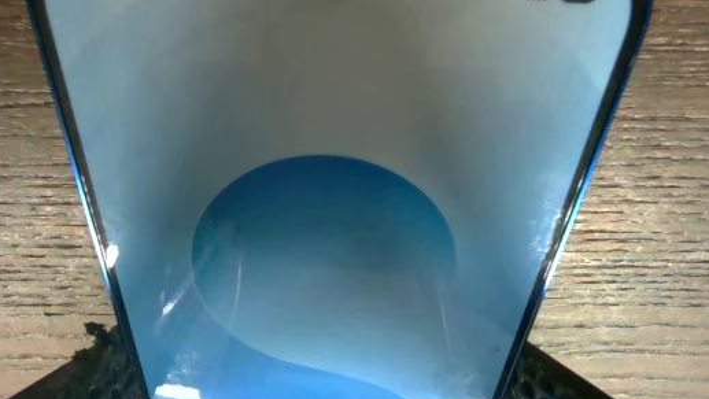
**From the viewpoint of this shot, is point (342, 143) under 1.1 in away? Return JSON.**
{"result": false}

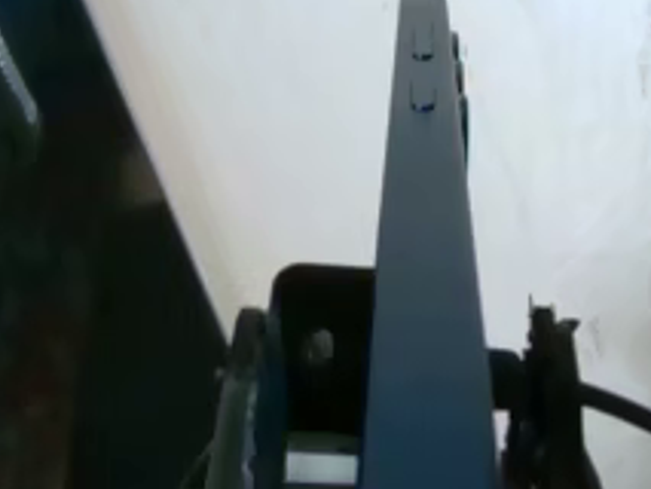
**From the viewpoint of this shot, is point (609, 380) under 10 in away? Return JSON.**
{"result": false}

